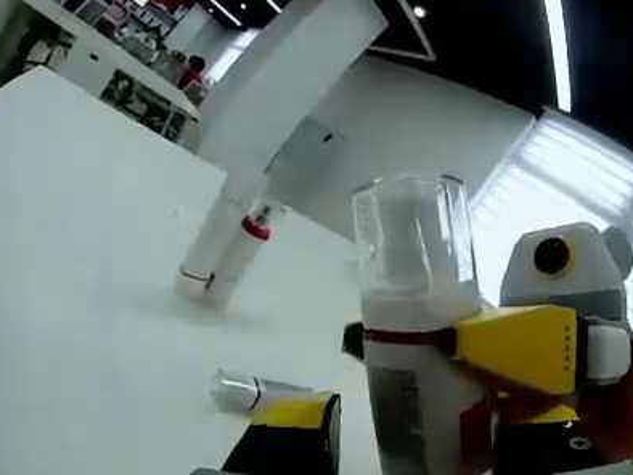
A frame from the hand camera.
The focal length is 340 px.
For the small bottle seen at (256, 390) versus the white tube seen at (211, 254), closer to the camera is the small bottle.
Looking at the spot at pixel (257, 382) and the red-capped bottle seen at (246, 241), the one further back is the red-capped bottle seen at (246, 241).
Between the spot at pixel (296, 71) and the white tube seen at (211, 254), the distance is 2.720 m.
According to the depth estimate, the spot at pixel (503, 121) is 2.598 m from the camera.
